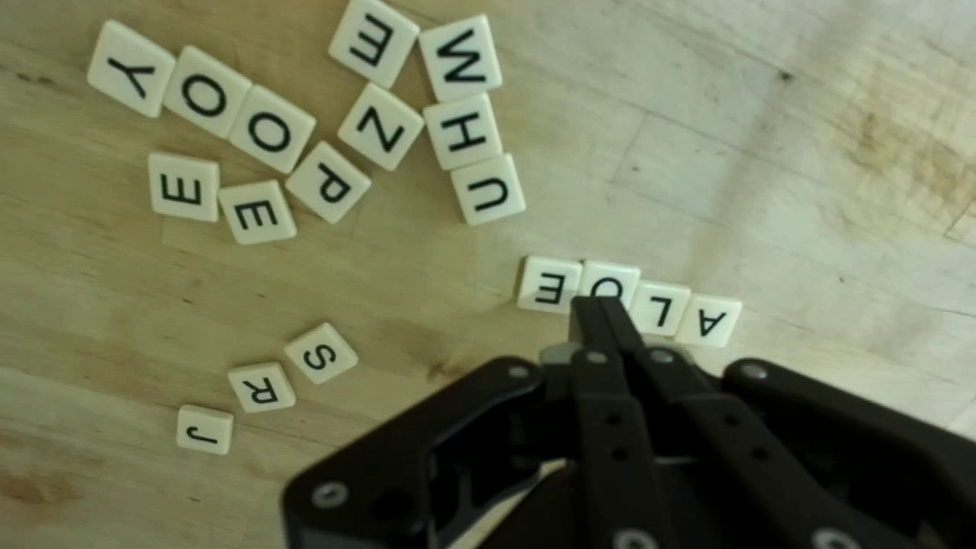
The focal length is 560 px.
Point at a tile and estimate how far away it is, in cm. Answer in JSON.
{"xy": [130, 69], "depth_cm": 14.9}
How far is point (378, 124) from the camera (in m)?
0.16
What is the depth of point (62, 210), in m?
0.17
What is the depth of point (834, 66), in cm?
15.6
